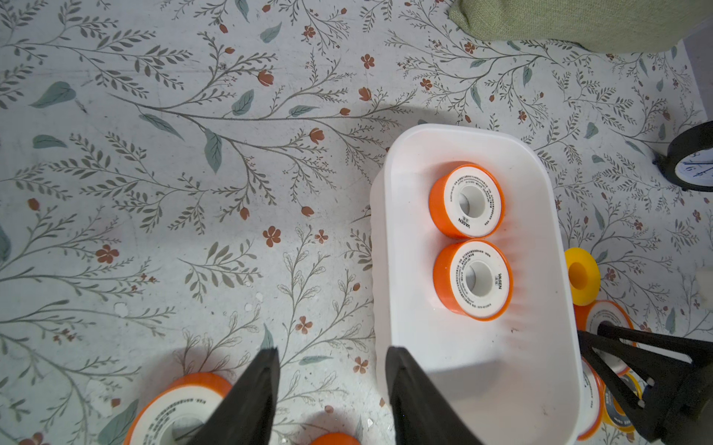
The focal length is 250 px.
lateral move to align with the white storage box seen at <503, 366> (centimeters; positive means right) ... +16.0
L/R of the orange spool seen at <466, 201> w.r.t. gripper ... right
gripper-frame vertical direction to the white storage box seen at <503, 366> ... down
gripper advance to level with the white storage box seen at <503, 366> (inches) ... 3.7
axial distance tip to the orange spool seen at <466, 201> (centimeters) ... 17.3
